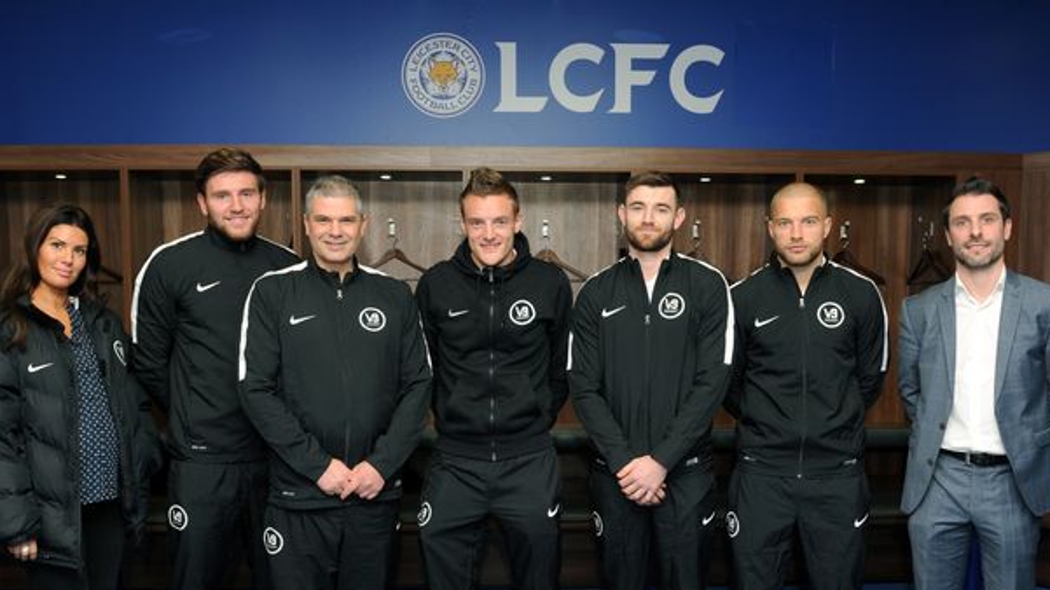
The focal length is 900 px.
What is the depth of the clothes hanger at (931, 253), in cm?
411.3
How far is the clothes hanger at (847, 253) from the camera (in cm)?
410.5
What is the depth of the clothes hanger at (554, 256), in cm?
414.1
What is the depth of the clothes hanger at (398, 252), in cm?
409.8
